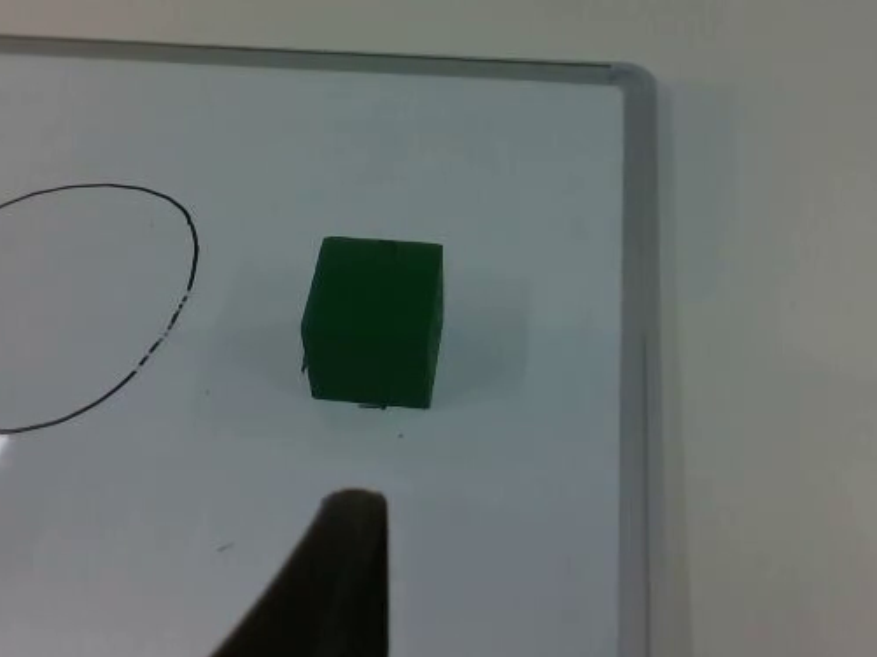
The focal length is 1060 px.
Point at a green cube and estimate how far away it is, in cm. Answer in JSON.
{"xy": [375, 321], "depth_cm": 39.5}
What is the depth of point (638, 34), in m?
0.591
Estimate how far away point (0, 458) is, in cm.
42.2
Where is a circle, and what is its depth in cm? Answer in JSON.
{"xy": [53, 307], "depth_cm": 47.4}
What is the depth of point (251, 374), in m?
0.445
